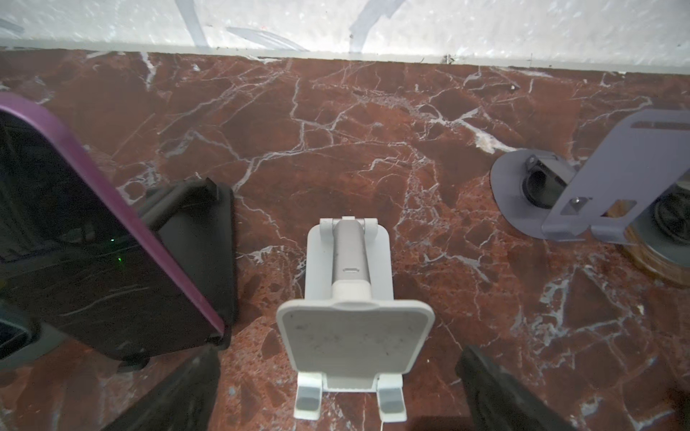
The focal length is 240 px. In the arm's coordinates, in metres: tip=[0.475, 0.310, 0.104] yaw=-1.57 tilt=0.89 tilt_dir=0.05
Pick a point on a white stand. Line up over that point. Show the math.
White stand: pixel (353, 336)
Spot straight below the gripper: (336, 352)
Offset right in the image ≈ 0.008 m
Offset up in the image ≈ 0.006 m
Image right, in the arm's axes = (cos(yaw), sin(yaw)) = (cos(-1.57), sin(-1.57)) = (0.001, -1.000)
Image up, in the arm's axes = (-sin(yaw), cos(yaw)) = (1.000, 0.001)
Move = offset right × image right + offset up × image up = 0.008 × (0.001, -1.000) + 0.006 × (1.000, 0.001) = (0.006, -0.008) m
Goal = tip + move = (0.475, 0.310) + (0.006, -0.008) = (0.481, 0.302) m
Length of the move = √(0.006² + (-0.008)²) = 0.010 m
Lined up already (within 0.02 m)? 0.010 < 0.02, so yes
